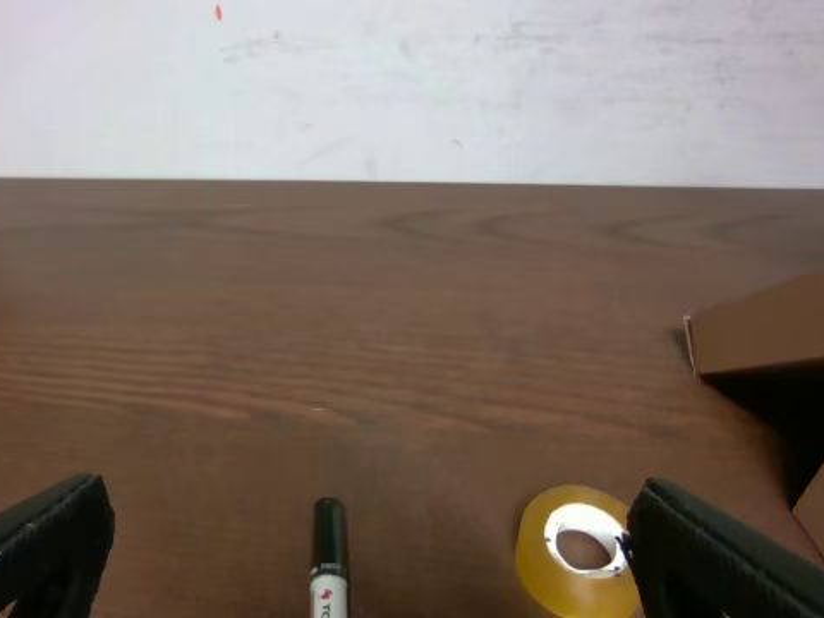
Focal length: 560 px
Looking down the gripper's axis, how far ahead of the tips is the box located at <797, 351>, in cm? 15.1 cm.
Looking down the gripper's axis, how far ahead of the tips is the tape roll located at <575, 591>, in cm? 7.8 cm.
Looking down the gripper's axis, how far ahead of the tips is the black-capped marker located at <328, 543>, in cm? 10.2 cm.
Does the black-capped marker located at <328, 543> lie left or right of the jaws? Left.
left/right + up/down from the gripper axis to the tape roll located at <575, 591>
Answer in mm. Right 85 mm / down 125 mm.
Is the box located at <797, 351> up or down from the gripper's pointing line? Down.
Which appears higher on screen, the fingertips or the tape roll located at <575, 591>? The fingertips.
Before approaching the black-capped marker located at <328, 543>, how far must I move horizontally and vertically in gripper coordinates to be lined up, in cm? Left 1.5 cm / down 12.6 cm.
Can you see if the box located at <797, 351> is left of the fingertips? No.
